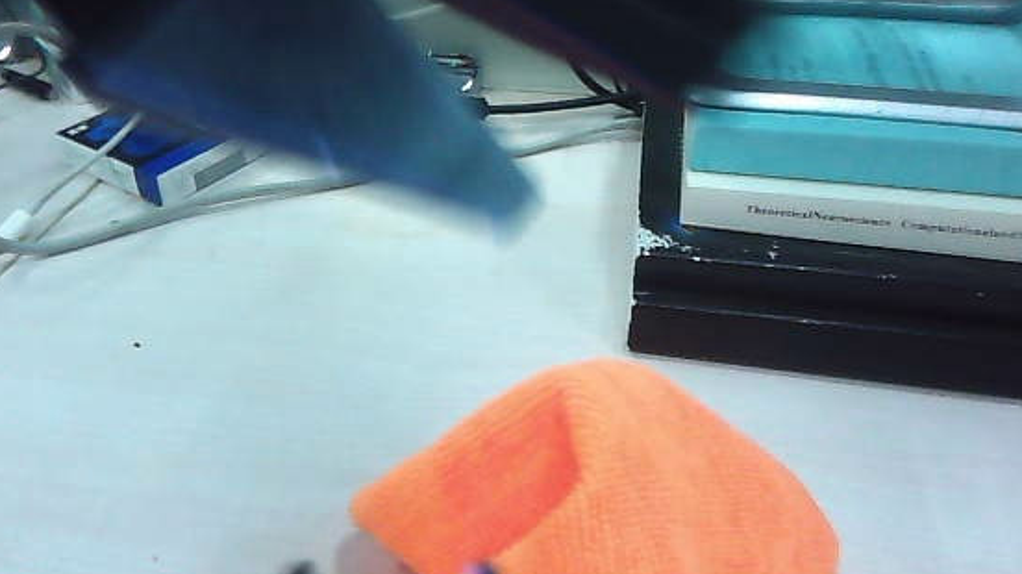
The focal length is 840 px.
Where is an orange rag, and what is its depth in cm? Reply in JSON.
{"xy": [661, 556], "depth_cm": 17.5}
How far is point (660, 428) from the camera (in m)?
0.198
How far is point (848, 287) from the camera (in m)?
0.360
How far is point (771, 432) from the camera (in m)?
0.347
